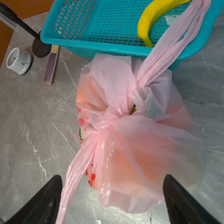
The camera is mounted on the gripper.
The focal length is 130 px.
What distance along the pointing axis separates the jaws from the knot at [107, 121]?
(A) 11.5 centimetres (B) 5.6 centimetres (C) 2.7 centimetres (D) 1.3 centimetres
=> (B)
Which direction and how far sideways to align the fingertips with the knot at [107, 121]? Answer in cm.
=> Left 0.3 centimetres
